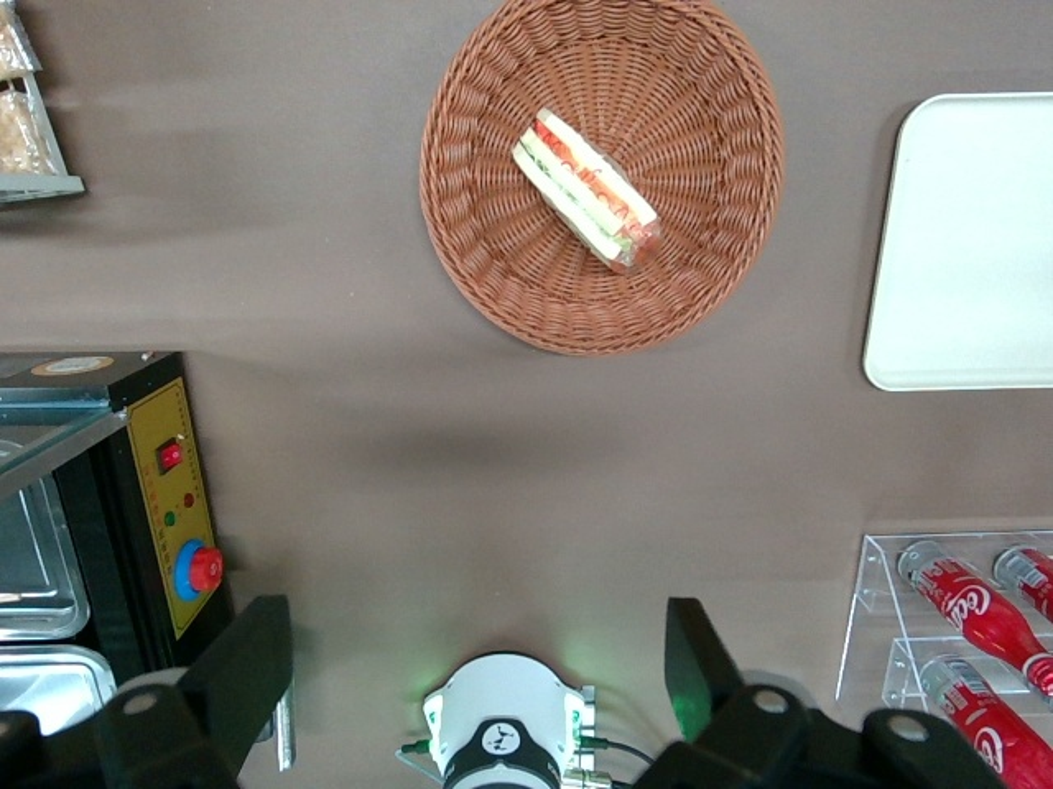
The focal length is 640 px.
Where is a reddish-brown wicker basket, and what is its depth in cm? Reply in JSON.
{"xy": [660, 81], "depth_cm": 53.0}
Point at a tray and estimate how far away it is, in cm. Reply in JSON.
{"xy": [963, 291], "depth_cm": 60.4}
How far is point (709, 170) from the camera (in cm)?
54.9
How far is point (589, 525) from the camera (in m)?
0.68
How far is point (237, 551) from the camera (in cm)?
69.0
